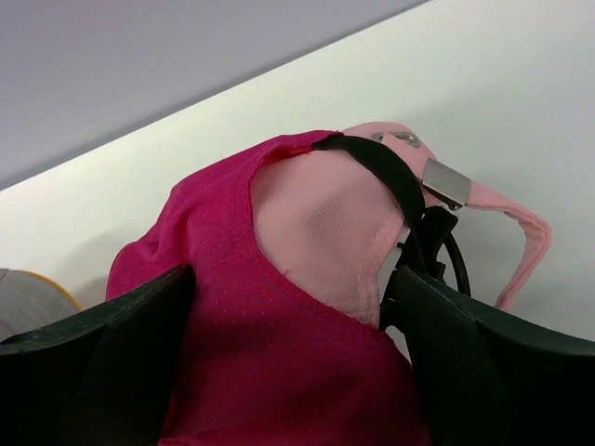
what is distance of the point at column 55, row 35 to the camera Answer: 13.9 inches
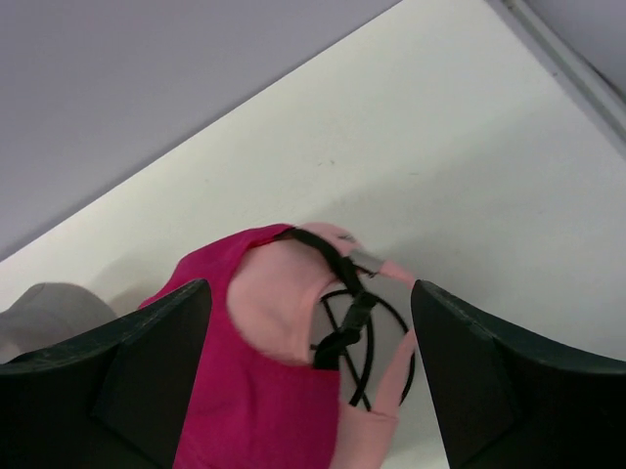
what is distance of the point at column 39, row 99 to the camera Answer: 18.9 inches
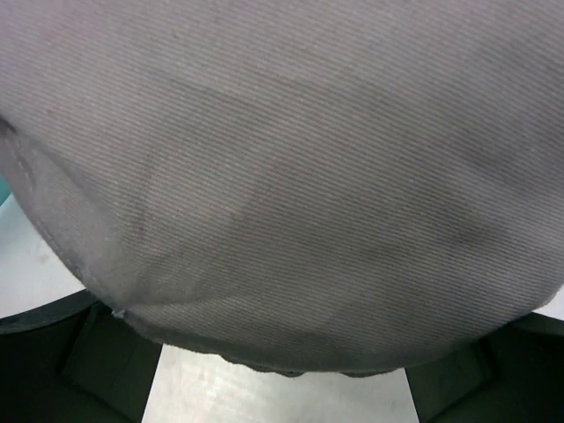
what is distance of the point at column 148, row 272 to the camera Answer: 2.5 inches
